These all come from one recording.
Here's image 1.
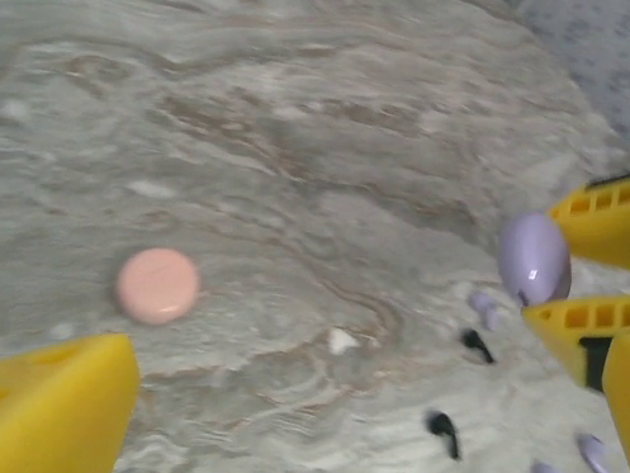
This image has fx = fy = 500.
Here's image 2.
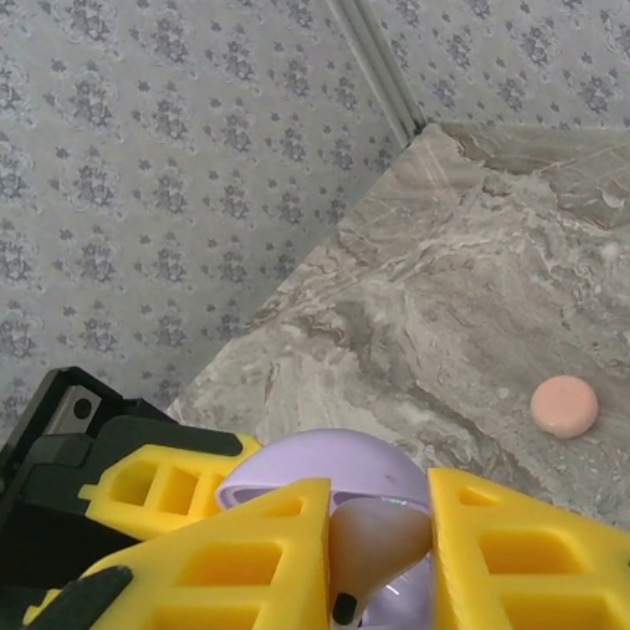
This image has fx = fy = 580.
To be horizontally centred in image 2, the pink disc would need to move left.
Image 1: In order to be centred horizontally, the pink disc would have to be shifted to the right.
